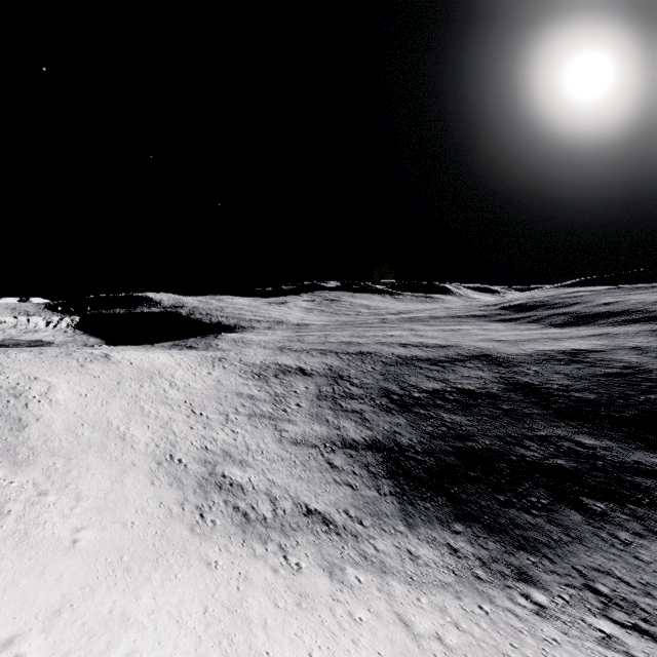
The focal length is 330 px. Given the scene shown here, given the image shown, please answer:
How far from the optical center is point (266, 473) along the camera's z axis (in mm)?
35062

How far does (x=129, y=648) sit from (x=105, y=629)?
1.75m

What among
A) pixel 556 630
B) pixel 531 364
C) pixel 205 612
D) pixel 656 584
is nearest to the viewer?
pixel 205 612

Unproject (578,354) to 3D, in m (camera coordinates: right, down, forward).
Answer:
(52.69, 5.52, 69.25)

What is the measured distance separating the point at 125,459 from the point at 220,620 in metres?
19.2

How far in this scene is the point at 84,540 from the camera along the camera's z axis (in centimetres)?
2167

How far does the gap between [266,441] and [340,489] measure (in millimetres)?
11390

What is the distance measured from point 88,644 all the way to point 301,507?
60.8 feet

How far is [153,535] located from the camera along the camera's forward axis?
24156 millimetres

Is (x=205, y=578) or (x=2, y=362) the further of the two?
(x=2, y=362)

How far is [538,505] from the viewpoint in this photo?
3134 cm

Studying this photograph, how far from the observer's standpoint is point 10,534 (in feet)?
66.6

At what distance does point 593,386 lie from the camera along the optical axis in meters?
52.7

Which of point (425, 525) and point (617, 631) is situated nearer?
point (617, 631)

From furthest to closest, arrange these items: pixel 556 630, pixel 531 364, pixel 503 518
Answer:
pixel 531 364 > pixel 503 518 > pixel 556 630

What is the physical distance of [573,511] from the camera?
98.4 ft

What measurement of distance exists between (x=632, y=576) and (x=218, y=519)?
103 ft

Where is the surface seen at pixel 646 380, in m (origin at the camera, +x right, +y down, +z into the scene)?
(49.90, 8.14, 51.59)

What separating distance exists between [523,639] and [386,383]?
4457 cm

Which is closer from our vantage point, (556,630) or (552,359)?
(556,630)

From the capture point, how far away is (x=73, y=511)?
23.8 m

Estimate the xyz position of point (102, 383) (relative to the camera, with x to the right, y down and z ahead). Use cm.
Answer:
(-3036, 737, 4406)

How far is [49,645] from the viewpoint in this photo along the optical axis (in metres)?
14.5
